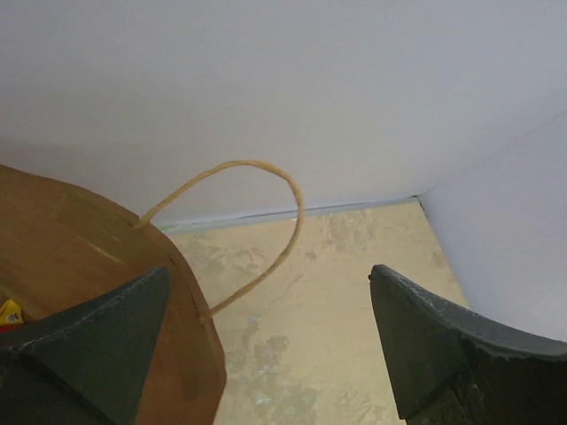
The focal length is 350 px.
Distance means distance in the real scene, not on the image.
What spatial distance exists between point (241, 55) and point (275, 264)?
1.148 ft

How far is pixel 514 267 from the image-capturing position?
2.479 feet

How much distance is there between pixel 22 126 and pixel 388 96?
1.130 ft

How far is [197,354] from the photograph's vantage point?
0.646 ft

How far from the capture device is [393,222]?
0.769m

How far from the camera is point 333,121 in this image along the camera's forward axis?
396 mm

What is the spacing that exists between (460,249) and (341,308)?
433mm

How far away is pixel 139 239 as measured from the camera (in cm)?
20.9

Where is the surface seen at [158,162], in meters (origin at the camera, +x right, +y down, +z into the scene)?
(-0.130, -0.053, 0.344)

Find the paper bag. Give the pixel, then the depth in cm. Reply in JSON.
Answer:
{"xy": [80, 257], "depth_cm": 23.7}

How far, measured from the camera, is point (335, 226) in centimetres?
66.0

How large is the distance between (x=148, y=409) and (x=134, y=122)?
213mm

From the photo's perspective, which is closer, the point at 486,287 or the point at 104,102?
the point at 104,102

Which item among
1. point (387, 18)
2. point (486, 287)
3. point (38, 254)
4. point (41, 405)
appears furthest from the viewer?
point (486, 287)

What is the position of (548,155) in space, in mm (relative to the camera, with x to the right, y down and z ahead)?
(532, -123, 694)

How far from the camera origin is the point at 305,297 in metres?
0.552

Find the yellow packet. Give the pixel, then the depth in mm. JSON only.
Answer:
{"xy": [9, 312], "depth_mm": 322}

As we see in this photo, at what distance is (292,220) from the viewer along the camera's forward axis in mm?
609

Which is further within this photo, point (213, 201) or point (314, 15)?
point (213, 201)
